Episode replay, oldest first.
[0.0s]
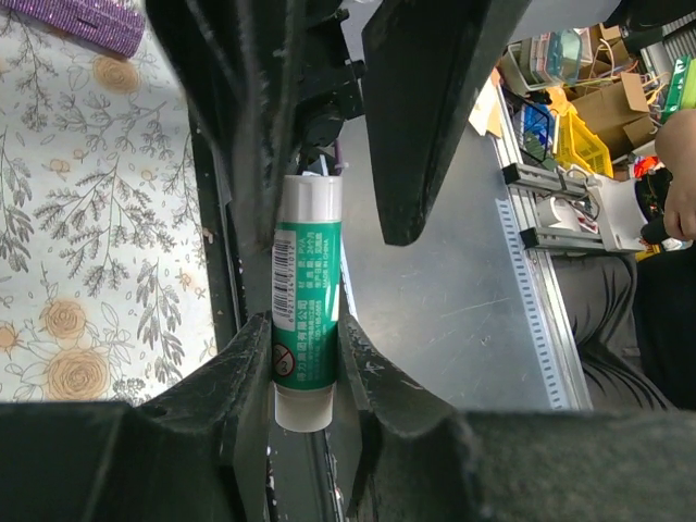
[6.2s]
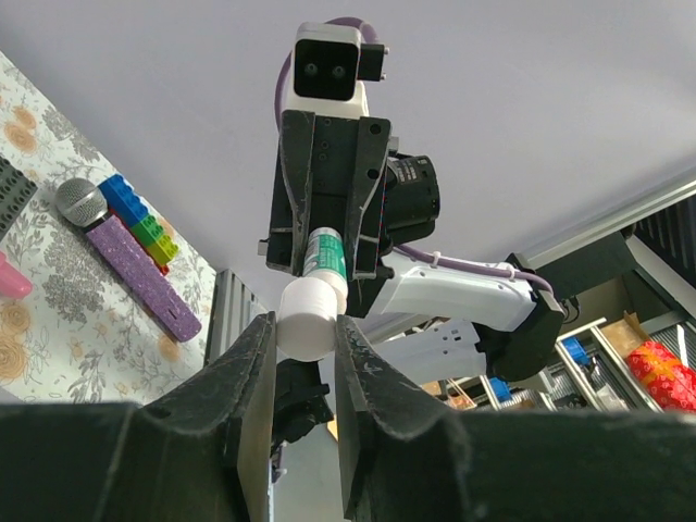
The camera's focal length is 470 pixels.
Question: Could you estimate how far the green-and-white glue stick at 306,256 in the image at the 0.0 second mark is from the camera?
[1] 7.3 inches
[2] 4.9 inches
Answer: [2]

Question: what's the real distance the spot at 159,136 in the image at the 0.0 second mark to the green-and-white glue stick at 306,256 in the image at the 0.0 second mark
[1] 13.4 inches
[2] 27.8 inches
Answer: [1]

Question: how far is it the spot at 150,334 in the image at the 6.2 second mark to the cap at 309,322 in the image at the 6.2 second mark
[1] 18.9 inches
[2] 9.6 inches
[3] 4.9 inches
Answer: [1]

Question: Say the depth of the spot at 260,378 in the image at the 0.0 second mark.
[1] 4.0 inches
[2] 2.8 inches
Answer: [1]

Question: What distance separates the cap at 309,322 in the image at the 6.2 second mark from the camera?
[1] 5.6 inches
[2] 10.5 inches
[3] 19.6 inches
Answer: [1]

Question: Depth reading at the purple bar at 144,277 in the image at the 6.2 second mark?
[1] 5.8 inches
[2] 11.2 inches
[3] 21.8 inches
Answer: [3]

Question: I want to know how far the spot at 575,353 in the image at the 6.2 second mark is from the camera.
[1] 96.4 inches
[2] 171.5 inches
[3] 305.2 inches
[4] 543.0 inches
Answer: [2]

